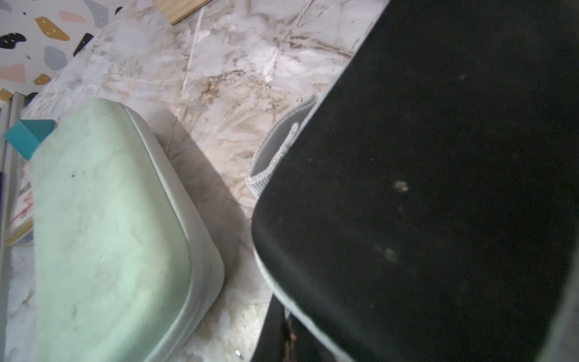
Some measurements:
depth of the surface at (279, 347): 6.2 centimetres.
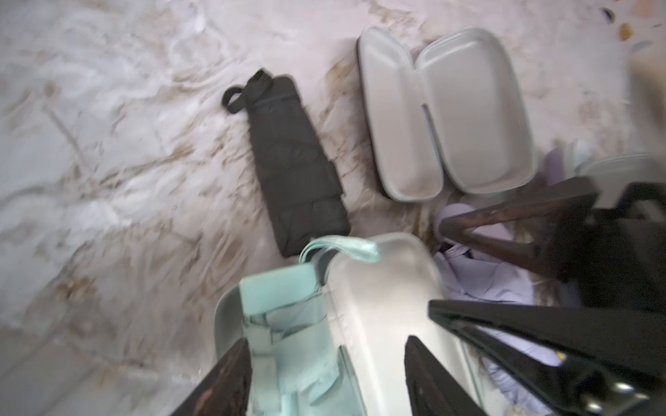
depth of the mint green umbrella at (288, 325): 15.3 centimetres.
